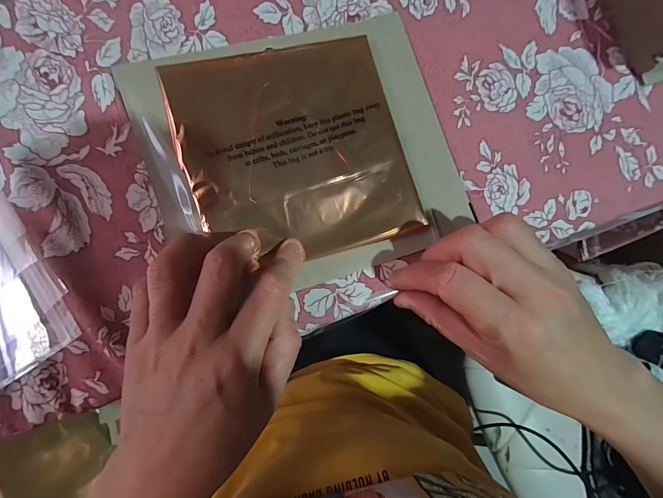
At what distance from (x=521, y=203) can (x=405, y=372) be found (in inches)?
9.80

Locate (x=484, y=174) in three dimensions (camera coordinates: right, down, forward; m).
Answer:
(0.104, -0.051, 0.236)

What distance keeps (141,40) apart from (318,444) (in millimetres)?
317

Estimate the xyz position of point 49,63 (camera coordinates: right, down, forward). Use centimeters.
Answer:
(-17.9, -11.7, 20.4)

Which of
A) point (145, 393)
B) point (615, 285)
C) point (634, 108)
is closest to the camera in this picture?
point (145, 393)

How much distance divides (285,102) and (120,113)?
105 mm

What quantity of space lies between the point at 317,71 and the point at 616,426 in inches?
10.78

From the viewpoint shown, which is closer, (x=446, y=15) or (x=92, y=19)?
(x=92, y=19)

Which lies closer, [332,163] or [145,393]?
[145,393]

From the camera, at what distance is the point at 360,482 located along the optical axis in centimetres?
22.2

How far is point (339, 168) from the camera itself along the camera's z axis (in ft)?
0.701

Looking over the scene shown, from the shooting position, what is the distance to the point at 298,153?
0.212 meters

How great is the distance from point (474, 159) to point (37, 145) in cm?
28.1

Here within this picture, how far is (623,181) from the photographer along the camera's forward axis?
25.0 cm

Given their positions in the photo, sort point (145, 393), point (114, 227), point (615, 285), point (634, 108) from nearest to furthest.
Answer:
point (145, 393), point (114, 227), point (634, 108), point (615, 285)

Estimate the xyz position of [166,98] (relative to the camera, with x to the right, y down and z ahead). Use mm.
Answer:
(-102, -93, 202)

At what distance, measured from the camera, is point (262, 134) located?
0.682 feet

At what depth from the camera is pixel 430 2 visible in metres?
0.247

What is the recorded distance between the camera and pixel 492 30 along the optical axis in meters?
0.251

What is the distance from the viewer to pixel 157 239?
0.200 metres

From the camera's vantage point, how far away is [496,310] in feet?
0.546

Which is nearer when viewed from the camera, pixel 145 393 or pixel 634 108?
pixel 145 393

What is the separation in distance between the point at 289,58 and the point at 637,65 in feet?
0.824
